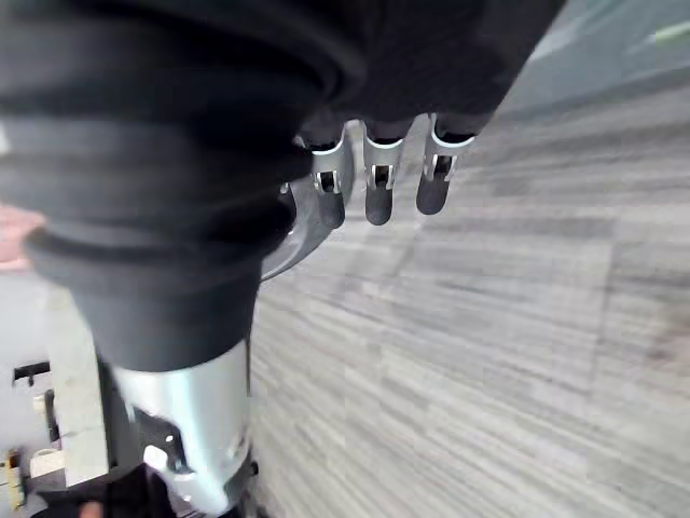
Question: What's the depth of the surface at x=508, y=188 in this frame? A rough figure will do.
Answer: Around 64 cm

Question: What's the depth of the surface at x=277, y=171 in this frame? A rough figure will do.
Answer: Around 6 cm

Question: What's the depth of the surface at x=65, y=84 in this frame? A rough figure will do.
Answer: Around 4 cm

Question: What's the depth of the surface at x=55, y=203 in this frame? A rough figure will do.
Answer: Around 5 cm

Question: What's the depth of the surface at x=287, y=166 in this frame? A rough figure will do.
Answer: Around 6 cm

Question: What's the depth of the surface at x=242, y=323 in this frame? A rough figure will do.
Answer: Around 8 cm

Question: Not the pixel distance, the real one: how far is the surface at x=508, y=188 from the surface at x=287, y=166? A rough figure will do.
Answer: Around 68 cm

